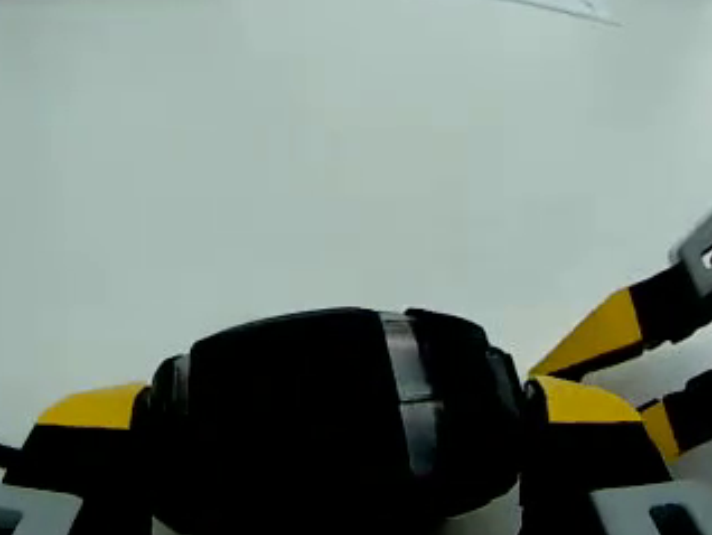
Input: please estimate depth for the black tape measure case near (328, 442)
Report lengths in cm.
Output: Close to 7.3 centimeters.
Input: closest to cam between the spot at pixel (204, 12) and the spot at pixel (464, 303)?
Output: The nearer one is the spot at pixel (464, 303).
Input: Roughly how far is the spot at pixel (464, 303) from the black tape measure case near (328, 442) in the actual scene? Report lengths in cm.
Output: Close to 13.6 centimeters.
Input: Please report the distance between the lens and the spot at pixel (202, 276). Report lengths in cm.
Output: It's about 18.4 centimeters away.
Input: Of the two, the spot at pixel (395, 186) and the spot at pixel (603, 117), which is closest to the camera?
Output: It's the spot at pixel (395, 186).
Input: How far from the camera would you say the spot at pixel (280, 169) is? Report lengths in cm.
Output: That's 22.2 centimeters.
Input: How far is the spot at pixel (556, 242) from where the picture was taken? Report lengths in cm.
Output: It's 22.7 centimeters away.
